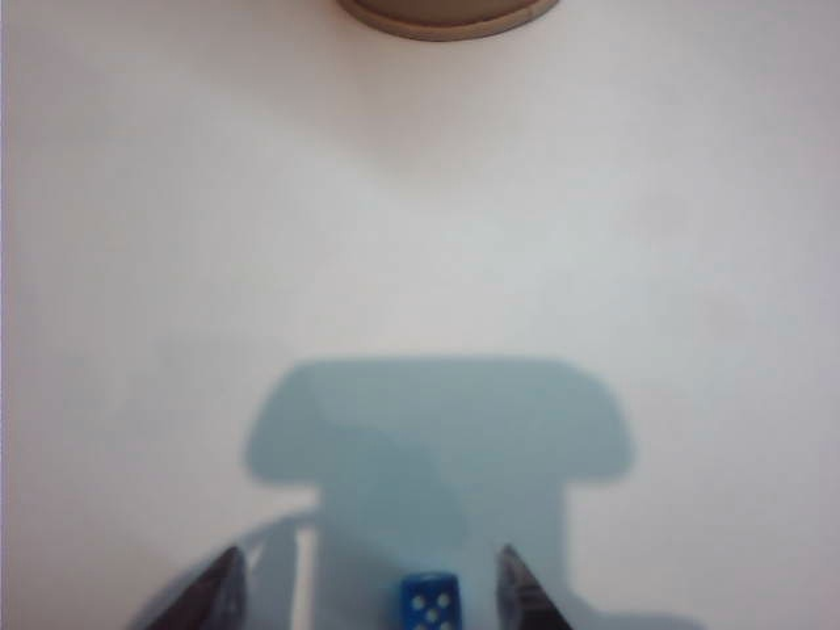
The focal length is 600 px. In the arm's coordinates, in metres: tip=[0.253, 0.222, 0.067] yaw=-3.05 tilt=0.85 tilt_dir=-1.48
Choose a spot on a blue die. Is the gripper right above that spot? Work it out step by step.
Blue die: pixel (429, 597)
Where the gripper would land: (386, 533)
Offset right in the picture ~ 0.010 m
Offset up in the picture ~ -0.011 m
Picture right, in the arm's axes = (cos(yaw), sin(yaw)) = (cos(-3.05), sin(-3.05)) = (-0.996, -0.091)
Picture up, in the arm's axes = (-sin(yaw), cos(yaw)) = (0.091, -0.996)
Move = offset right * picture right + offset up * picture up = 0.010 * (-0.996, -0.091) + (-0.011) * (0.091, -0.996) = (-0.011, 0.010) m
Target = tip + move = (0.253, 0.222) + (-0.011, 0.010) = (0.242, 0.232) m
Length of the move = sqrt((-0.011)**2 + 0.010**2) = 0.015 m
Lined up (within 0.02 m)? 0.015 < 0.02, so yes
